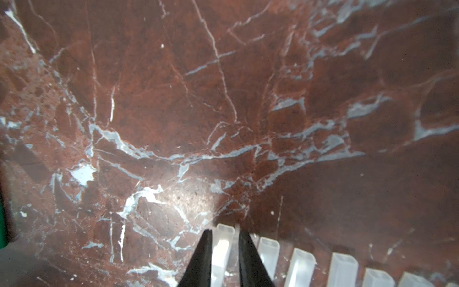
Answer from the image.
Distance from the fingertips to the end cap at (222, 245): 0.5 inches.
